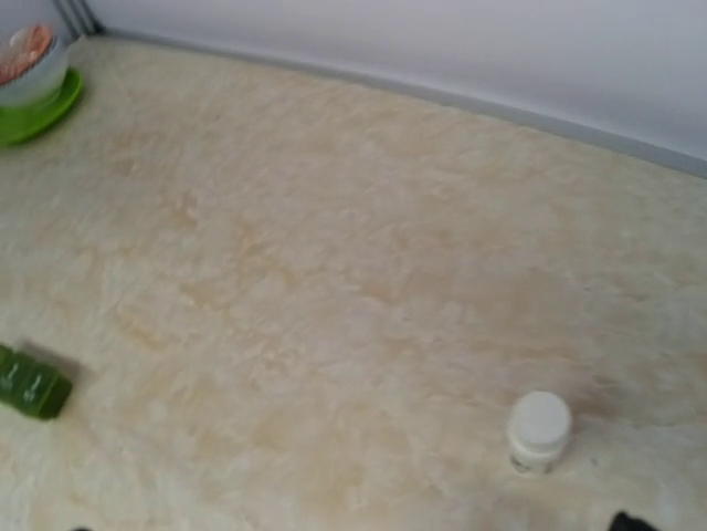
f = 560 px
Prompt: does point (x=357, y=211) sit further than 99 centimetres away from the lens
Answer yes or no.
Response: no

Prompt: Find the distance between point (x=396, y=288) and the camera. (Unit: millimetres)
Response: approx. 408 millimetres

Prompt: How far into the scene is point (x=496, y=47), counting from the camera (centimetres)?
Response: approx. 47.8 centimetres

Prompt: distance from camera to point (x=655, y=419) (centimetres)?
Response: approx. 31.5 centimetres

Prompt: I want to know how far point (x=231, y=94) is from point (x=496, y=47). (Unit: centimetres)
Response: approx. 28.6 centimetres

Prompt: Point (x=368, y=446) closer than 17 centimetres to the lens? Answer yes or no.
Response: no

